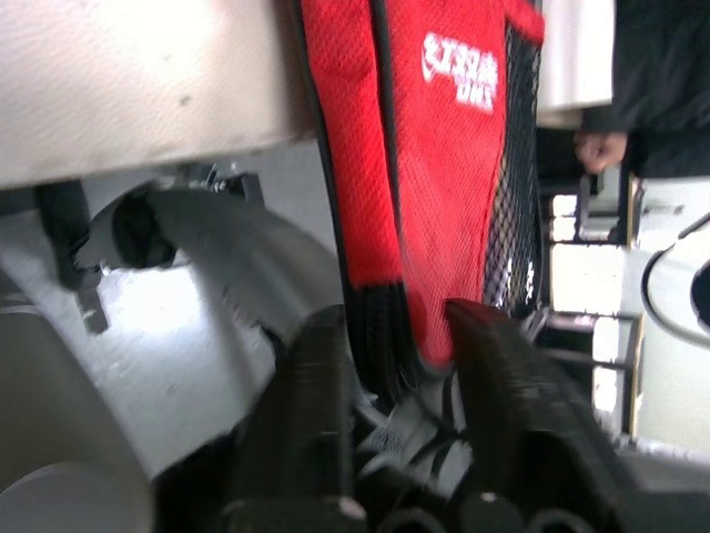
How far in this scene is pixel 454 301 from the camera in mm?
98

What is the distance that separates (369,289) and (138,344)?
0.852 m

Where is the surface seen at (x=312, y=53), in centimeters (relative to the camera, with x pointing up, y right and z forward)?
(5.7, -0.9, 11.1)

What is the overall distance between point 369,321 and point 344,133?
0.156 feet

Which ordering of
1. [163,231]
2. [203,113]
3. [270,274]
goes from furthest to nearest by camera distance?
[163,231]
[270,274]
[203,113]

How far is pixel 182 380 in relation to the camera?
3.028 feet

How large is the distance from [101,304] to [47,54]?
0.800 metres

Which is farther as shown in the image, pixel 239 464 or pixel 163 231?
pixel 163 231

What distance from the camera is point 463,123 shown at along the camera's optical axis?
0.152 m

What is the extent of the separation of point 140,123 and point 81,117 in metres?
0.012

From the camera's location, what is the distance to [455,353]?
92mm

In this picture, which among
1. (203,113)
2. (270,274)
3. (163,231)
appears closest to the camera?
(203,113)

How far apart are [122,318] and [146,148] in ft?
2.648

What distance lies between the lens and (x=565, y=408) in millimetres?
66

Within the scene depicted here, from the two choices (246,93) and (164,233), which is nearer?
(246,93)

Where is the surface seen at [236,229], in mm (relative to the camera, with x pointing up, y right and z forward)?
(40, -103, 400)

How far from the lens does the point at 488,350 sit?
7.9 centimetres

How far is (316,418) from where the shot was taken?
0.066 meters

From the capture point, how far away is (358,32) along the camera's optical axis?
0.108 meters

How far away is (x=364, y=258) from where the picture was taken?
0.318 ft

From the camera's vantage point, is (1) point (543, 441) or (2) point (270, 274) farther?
(2) point (270, 274)

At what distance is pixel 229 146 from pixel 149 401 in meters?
0.888

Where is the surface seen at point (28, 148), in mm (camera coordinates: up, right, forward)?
(22, -55, 74)
